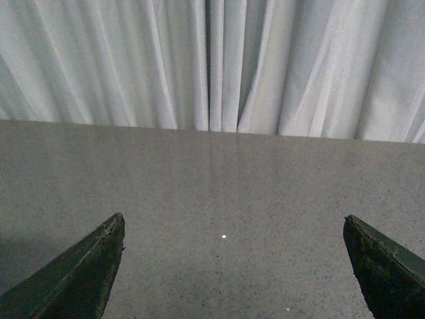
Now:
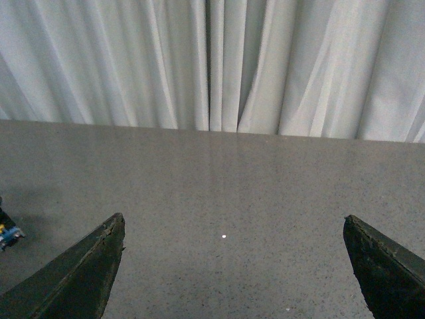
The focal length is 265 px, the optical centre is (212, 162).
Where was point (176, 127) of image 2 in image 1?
[176, 127]
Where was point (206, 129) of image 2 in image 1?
[205, 129]
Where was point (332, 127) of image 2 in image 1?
[331, 128]
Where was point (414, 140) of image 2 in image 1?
[413, 140]
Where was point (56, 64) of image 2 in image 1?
[55, 64]
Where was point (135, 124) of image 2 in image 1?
[135, 124]
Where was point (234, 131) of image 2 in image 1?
[234, 131]
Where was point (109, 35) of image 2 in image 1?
[108, 35]
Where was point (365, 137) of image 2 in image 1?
[364, 138]
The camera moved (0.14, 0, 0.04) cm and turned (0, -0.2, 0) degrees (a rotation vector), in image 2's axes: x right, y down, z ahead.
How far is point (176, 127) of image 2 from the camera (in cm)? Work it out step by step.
Same point in image 1: (176, 127)
Lens distortion: small
Corrected for the turn = (176, 127) rotated by (0, 0.2, 0) degrees = (177, 127)
Parallax in x = 177 − 176 = 1 px, too small to triangulate
Depth ≈ 72.5 cm
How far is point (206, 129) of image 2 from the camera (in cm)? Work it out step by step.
Same point in image 1: (205, 129)
Lens distortion: small
Corrected for the turn = (205, 129) rotated by (0, 0.2, 0) degrees = (206, 129)
Parallax in x = 206 − 206 = 0 px, too small to triangulate
Depth ≈ 70.0 cm
